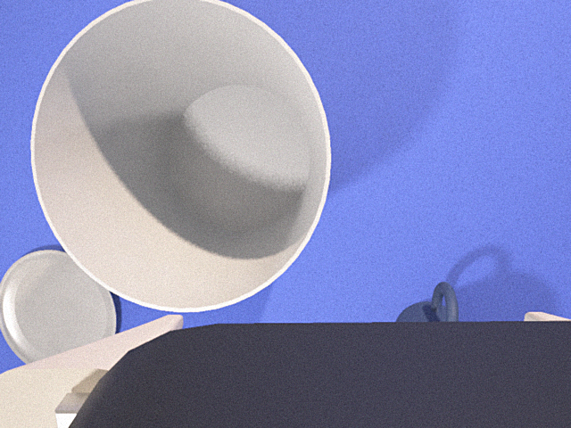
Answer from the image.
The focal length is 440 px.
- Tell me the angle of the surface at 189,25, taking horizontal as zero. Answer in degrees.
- About 82°.
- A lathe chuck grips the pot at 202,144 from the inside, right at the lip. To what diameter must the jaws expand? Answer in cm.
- About 21.2 centimetres.
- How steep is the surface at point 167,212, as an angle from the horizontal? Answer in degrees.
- About 80°.
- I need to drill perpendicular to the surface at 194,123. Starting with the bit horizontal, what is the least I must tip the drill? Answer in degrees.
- About 90°.
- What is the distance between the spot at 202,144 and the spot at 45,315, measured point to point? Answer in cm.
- About 28.9 centimetres.
